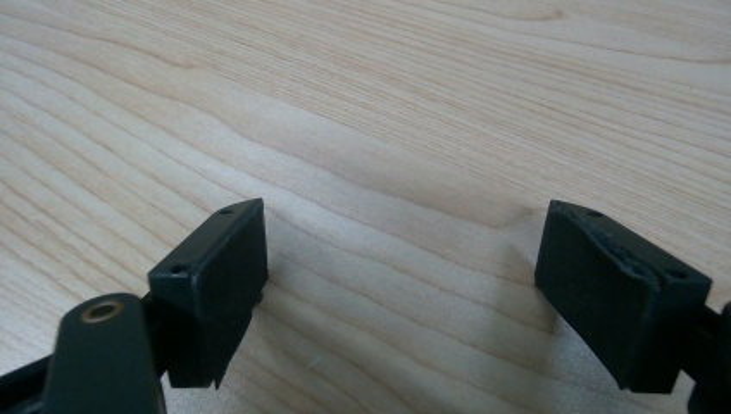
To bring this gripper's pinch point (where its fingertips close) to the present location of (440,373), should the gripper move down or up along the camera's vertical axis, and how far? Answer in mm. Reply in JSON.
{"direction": "down", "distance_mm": 36}

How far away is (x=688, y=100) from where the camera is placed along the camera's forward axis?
0.442 ft

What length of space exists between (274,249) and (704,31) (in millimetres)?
188

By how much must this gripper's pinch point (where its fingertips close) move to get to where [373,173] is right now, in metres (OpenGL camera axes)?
(-0.006, 0.017, -0.010)

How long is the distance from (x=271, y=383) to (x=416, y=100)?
4.02 inches

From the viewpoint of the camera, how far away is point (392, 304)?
10.3cm

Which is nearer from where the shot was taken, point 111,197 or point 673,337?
point 673,337

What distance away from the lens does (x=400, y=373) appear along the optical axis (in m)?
0.10

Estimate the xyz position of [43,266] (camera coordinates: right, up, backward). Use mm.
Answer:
(-94, -17, -108)

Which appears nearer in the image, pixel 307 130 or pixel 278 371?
pixel 278 371

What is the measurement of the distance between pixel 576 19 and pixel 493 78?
0.172 ft

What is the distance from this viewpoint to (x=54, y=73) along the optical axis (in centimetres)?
14.4

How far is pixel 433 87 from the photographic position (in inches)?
5.47

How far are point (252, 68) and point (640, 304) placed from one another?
0.14m

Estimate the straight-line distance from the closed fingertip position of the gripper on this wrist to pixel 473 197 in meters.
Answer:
0.03

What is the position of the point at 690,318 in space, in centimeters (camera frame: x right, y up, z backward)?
(5.3, -1.8, -6.0)

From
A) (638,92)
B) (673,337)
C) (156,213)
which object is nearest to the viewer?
(673,337)

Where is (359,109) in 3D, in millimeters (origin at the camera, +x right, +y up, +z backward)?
(-2, 35, -134)

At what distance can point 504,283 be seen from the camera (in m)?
0.10

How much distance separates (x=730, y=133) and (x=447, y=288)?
11.5cm

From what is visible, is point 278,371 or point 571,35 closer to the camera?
point 278,371

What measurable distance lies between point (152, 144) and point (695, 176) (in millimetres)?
180

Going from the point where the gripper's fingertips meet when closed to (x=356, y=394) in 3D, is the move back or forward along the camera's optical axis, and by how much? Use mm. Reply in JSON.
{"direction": "back", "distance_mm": 19}

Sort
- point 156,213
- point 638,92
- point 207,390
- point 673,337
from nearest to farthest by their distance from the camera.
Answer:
1. point 673,337
2. point 207,390
3. point 156,213
4. point 638,92

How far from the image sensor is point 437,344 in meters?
0.10

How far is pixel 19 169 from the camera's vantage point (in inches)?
4.88

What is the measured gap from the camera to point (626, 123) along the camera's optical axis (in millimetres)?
130
